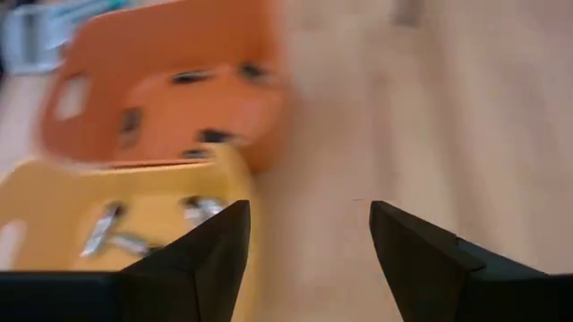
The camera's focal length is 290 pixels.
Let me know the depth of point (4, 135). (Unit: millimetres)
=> 355 mm.
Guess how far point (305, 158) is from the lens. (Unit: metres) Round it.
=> 0.25 m.
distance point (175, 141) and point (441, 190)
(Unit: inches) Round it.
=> 10 in.
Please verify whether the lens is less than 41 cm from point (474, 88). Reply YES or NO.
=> YES.
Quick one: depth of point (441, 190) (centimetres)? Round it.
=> 22 cm.
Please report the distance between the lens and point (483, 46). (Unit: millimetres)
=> 252 mm.
